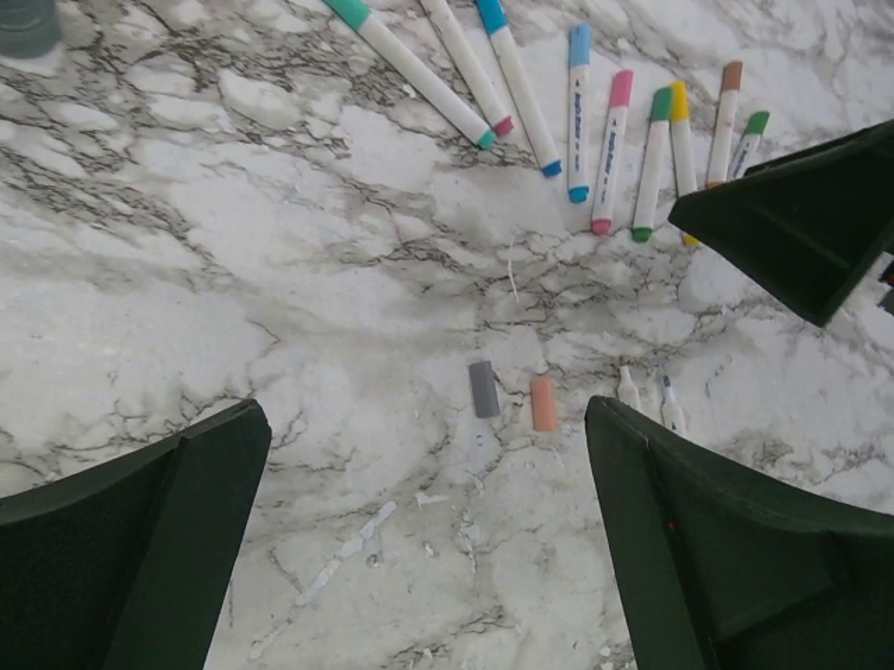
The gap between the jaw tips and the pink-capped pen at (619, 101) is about thirty-one centimetres.
